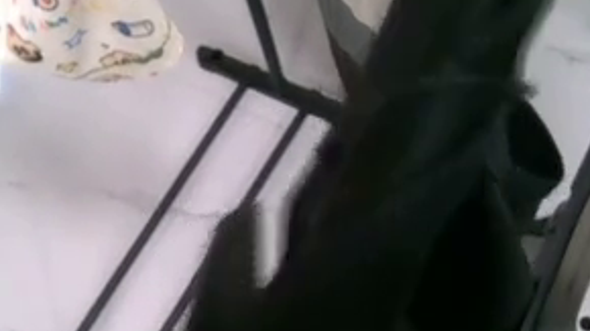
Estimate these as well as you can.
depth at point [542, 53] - 1.276 metres
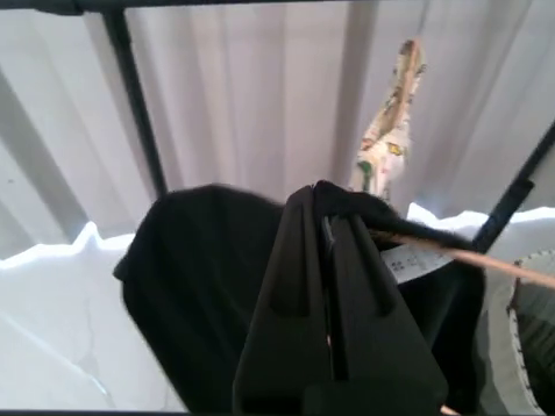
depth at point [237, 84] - 1.098 metres
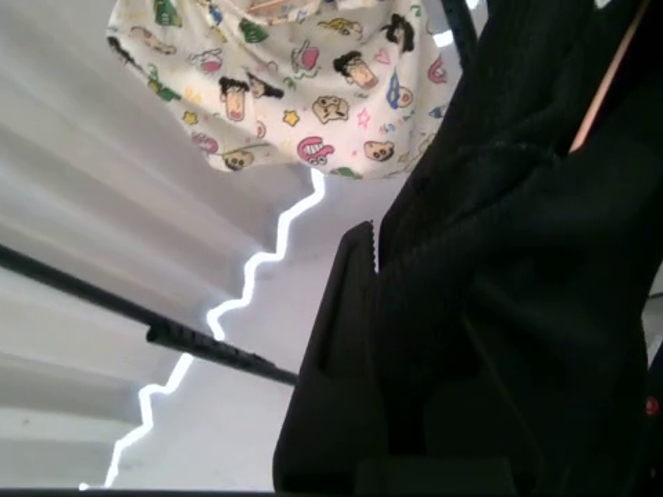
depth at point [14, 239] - 0.968 metres
